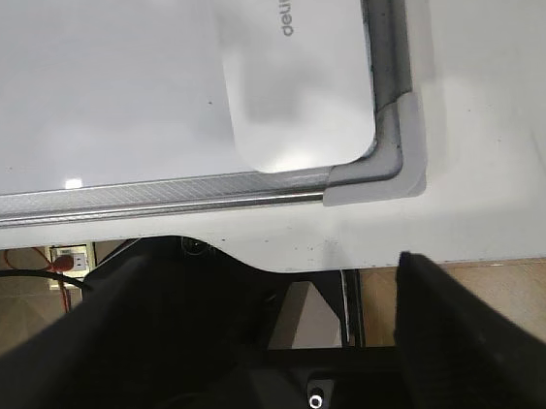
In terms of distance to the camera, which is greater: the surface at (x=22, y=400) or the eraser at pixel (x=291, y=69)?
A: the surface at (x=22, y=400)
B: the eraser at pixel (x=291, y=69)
B
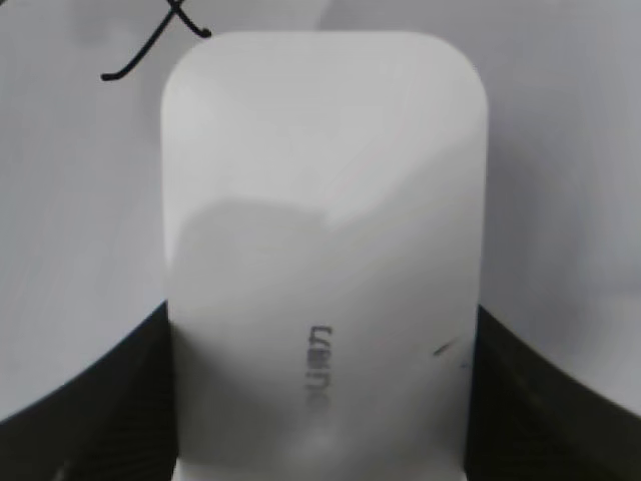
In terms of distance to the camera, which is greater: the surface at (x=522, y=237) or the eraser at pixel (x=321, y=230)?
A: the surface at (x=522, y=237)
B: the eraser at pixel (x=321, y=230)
A
